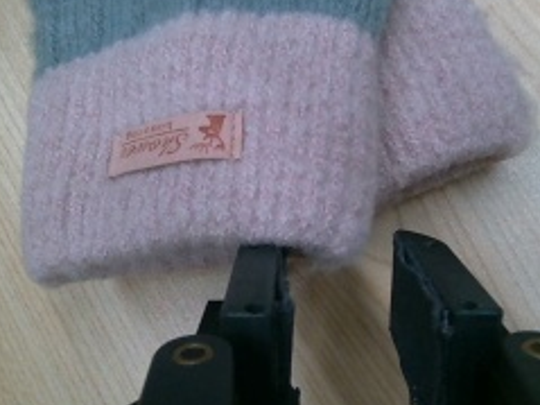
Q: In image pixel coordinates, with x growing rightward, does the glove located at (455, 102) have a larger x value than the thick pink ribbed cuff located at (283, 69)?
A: yes
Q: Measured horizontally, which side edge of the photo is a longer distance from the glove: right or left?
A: left
